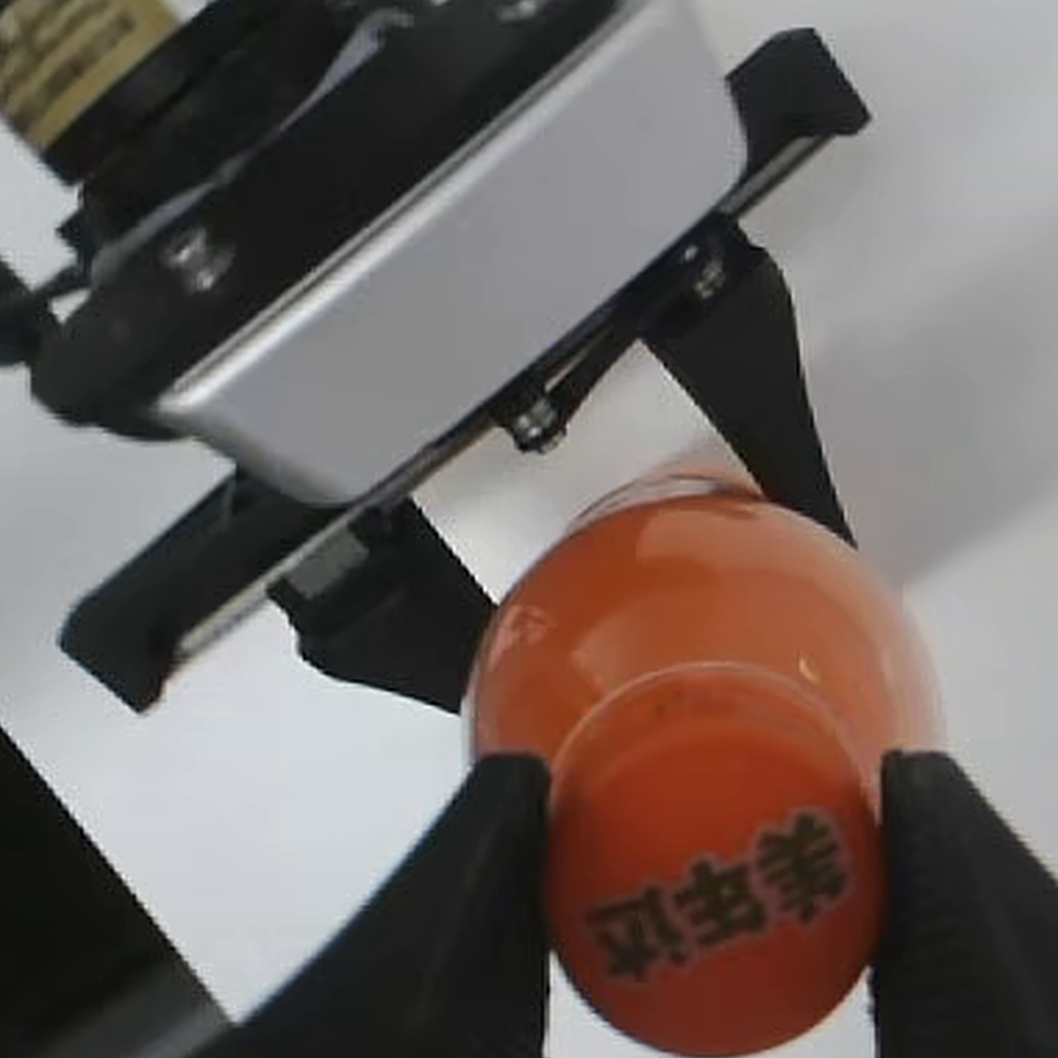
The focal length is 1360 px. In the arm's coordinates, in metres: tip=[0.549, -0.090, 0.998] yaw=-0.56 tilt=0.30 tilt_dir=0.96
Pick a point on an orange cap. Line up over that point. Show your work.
Orange cap: at (712, 906)
Spot straight below the gripper: (717, 862)
Gap right in the picture ≈ -0.001 m
Gap up in the picture ≈ -0.001 m
Picture right, in the arm's axes = (cos(yaw), sin(yaw)) = (cos(-0.56), sin(-0.56)) = (0.847, -0.531)
Picture up, in the arm's axes = (-sin(yaw), cos(yaw)) = (0.531, 0.847)
Move = gap right * picture right + gap up * picture up = -0.001 * (0.847, -0.531) + (-0.001) * (0.531, 0.847) = (-0.001, 0.000) m
New position = tip + move = (0.549, -0.090) + (-0.001, 0.000) = (0.548, -0.090) m
Distance to move = sqrt((-0.001)^2 + 0.000^2) = 0.001 m
Already lined up (within 0.02 m)? 0.001 < 0.02, so yes
